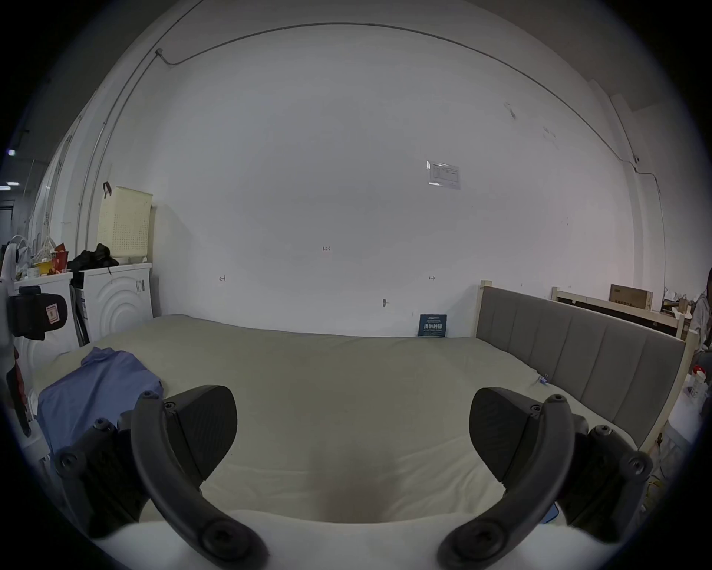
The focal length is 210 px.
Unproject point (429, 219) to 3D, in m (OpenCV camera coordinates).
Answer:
(0.427, -0.381, 1.136)

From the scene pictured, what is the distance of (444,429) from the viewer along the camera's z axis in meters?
0.423

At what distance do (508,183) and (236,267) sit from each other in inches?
74.20

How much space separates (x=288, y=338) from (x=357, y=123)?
1306 mm

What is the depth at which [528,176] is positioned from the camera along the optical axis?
3.657ft

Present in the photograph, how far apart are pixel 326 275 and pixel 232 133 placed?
118.8 centimetres

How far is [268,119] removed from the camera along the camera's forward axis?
1020 millimetres

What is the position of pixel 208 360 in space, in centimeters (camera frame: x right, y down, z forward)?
(-56.4, 28.8, 64.9)

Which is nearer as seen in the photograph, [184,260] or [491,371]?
[491,371]

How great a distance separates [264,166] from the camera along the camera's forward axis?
106.1 centimetres

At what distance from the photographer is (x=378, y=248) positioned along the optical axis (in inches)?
45.01

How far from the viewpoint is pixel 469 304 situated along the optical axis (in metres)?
1.200

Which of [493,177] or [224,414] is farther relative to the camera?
[493,177]

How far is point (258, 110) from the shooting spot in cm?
100.4

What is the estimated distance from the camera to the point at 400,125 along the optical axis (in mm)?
1061

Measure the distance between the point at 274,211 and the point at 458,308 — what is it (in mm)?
1239

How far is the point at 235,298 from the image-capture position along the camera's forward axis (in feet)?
3.737

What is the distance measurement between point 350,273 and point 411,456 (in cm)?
92.5

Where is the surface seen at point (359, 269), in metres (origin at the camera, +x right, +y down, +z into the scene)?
(0.019, -0.085, 1.151)

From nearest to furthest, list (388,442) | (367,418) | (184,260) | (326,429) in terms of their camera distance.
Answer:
(388,442), (326,429), (367,418), (184,260)

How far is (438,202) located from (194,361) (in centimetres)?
144.4

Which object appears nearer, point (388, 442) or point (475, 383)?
point (388, 442)

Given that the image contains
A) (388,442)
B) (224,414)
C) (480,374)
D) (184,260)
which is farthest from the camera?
(184,260)
